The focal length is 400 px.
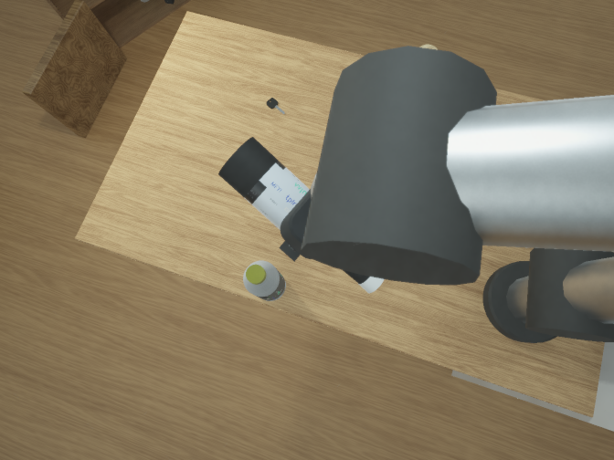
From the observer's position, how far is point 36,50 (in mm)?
2003

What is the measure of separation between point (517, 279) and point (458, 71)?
578 mm

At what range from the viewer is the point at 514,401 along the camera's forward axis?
1.446 meters

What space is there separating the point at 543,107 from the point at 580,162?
0.039 meters

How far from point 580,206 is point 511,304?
0.554 meters

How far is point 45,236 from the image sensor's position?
5.716 ft

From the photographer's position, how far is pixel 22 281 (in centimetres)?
169.7

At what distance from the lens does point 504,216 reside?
0.675 feet

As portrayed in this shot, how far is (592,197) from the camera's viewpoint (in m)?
0.184

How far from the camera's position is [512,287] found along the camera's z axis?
0.684 metres

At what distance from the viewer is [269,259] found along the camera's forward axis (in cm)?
77.8

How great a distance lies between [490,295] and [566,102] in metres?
0.561

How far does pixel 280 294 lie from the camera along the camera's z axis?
0.739 m

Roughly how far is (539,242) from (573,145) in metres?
0.053

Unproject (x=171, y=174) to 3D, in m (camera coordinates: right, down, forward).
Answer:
(-0.284, -0.115, 0.839)

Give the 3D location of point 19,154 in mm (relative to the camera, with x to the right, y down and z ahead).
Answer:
(-1320, -346, 1856)

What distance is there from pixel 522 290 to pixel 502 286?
62mm

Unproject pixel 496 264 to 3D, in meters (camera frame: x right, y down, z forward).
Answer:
(0.359, 0.065, 0.745)
